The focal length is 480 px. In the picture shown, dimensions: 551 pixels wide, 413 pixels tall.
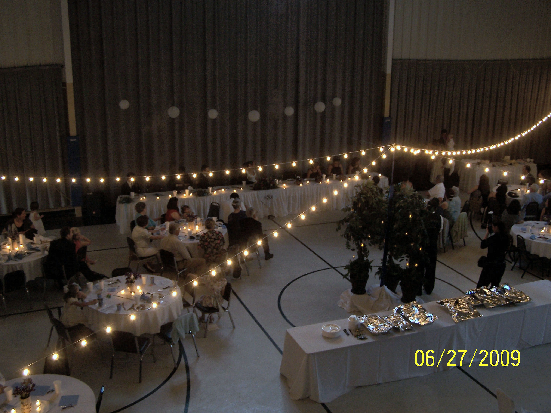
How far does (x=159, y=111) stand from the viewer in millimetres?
11281

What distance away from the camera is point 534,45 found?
47.6 ft

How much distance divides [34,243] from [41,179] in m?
3.58

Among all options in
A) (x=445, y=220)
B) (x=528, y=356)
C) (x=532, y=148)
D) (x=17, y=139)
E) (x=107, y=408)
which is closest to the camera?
(x=107, y=408)

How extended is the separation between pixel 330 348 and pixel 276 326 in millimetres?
1638

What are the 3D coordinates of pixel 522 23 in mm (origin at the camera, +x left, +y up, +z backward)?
(-7273, 5380, -14227)

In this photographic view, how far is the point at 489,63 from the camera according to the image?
14.2 metres

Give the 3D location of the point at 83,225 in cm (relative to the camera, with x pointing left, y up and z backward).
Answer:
(405, -40, -1020)

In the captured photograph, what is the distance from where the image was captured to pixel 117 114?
35.9 feet

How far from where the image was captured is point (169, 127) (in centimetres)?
1148

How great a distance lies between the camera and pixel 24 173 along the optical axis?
10.4 metres

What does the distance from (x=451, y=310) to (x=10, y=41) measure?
981cm

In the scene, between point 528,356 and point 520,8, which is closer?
point 528,356

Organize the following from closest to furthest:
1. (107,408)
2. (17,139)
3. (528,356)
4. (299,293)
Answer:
(107,408)
(528,356)
(299,293)
(17,139)

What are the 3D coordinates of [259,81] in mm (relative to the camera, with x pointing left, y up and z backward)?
(404, 3134, -12109)

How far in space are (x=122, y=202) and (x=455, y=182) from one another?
7.74m

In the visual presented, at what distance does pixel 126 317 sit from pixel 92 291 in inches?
29.8

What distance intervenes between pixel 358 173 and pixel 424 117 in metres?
4.18

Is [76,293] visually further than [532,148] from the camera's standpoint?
No

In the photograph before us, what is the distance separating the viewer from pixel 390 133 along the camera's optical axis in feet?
44.3

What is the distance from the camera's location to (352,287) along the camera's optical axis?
6746mm

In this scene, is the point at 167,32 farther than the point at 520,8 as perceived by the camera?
No

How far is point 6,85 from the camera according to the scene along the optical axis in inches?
393
